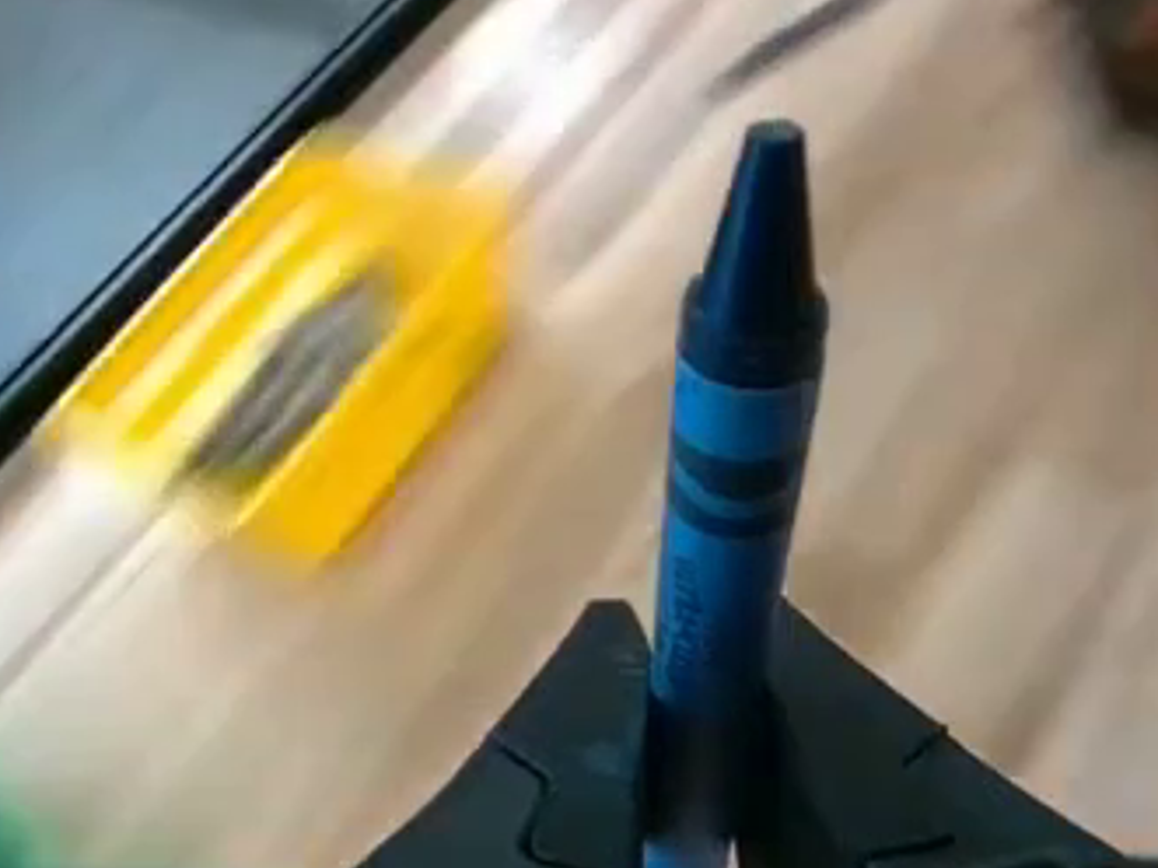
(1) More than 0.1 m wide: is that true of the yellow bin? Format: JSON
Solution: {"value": true}
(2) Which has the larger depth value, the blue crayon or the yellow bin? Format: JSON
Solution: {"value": "yellow bin"}
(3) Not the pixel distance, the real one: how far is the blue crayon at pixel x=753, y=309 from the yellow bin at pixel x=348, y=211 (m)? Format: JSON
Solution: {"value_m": 0.417}
